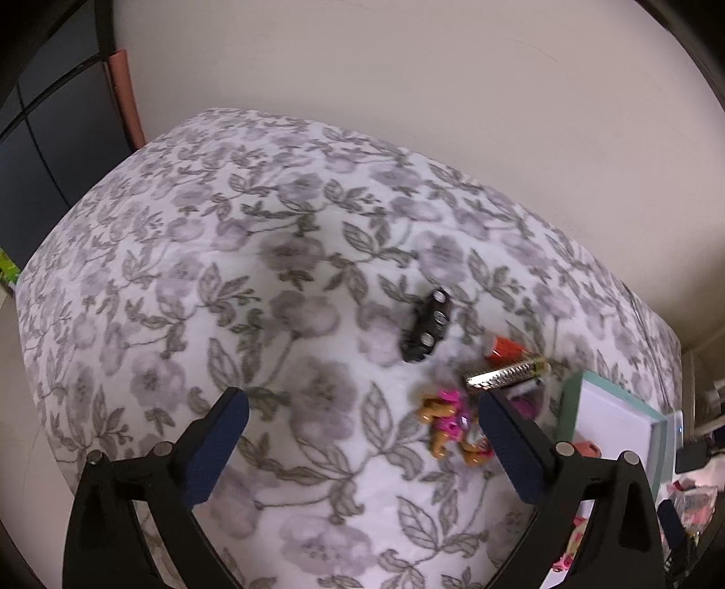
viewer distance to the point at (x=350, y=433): 0.205 metres.
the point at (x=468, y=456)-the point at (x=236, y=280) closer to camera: The point at (x=468, y=456).
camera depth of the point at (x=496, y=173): 0.368 metres.
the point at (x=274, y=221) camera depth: 0.306 metres.
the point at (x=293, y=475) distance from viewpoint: 0.185 metres.
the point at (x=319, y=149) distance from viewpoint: 0.394 metres.
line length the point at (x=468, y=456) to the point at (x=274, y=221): 0.312 metres.
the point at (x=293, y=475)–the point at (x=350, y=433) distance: 0.057 metres.
